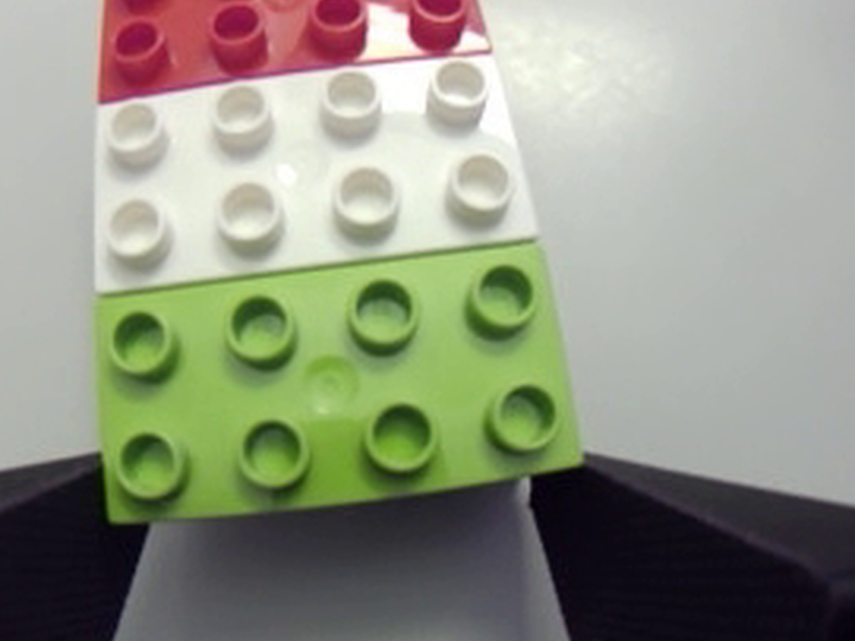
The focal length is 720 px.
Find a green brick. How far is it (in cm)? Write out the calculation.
Location: (260, 371)
Opposite edges: (99, 415), (562, 355)
Size in pixels = sqrt((562 - 99)**2 + (415 - 355)**2) = 467 px
Real size ~ 6.6 cm
Distance = focal length * real size / size in pixels = 720 * 6.6 / 467 = 10.2 cm
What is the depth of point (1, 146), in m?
0.157
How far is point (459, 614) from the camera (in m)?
0.117
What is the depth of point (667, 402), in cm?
12.3
